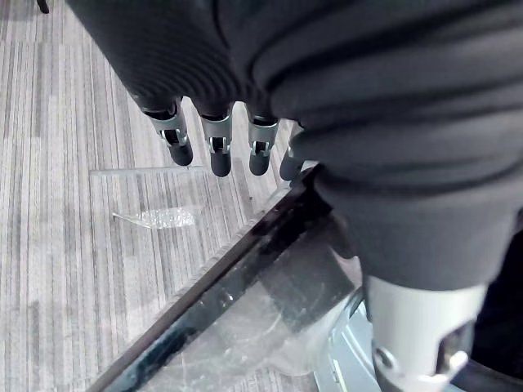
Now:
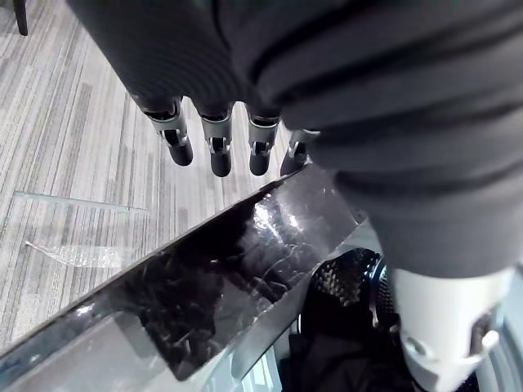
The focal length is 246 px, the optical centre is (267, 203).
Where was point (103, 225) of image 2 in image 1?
[170, 188]
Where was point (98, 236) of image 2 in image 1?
[169, 199]
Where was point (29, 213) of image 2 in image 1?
[107, 188]
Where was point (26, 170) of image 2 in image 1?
[92, 149]
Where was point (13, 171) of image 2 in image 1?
[81, 152]
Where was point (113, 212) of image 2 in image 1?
[175, 174]
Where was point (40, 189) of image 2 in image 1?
[109, 165]
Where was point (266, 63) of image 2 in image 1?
on the gripper
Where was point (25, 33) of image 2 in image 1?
[47, 11]
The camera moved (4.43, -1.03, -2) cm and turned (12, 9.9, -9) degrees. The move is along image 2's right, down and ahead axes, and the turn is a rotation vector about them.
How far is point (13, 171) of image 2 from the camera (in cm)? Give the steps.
Match in image 1: (81, 152)
Lens distortion: small
Corrected for the turn = (81, 152) rotated by (-12, -9.9, 9) degrees = (21, 165)
Shift in x = 21 - 13 = 8 px, too small to triangulate
Depth: about 57.9 cm
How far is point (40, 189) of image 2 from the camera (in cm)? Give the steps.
Match in image 1: (109, 165)
Lens distortion: small
Corrected for the turn = (109, 165) rotated by (-12, -9.9, 9) degrees = (51, 185)
Shift in x = 51 - 40 = 11 px
Pixels from centre = 51 - 267 = -216 px
Depth = (focal length * move right - pixels from centre * move ahead) / shift = (246 * 4.43 - (-216) * (-2)) / 11 = (1089.78 - 432) / 11 = 657.78 / 11 = 59.8 cm
